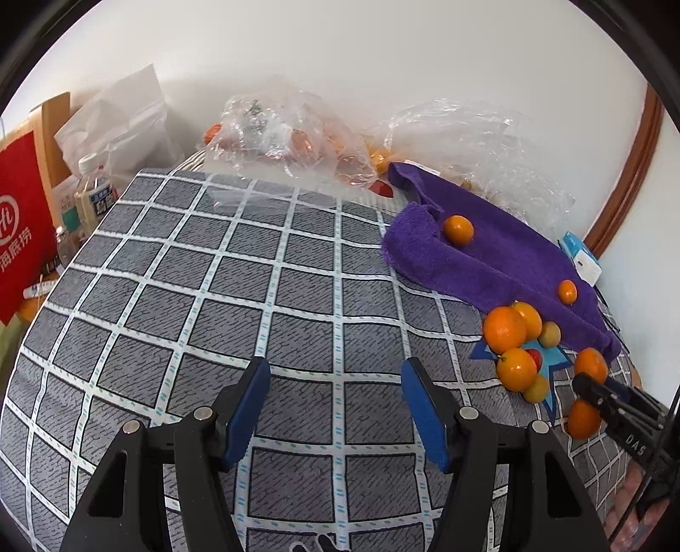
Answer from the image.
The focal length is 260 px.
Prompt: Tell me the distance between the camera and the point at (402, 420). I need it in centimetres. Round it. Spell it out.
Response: twelve centimetres

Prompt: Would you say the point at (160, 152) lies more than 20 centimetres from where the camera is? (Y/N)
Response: Y

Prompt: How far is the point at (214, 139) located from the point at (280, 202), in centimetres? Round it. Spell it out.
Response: ten centimetres

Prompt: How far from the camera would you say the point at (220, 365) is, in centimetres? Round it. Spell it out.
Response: twelve centimetres

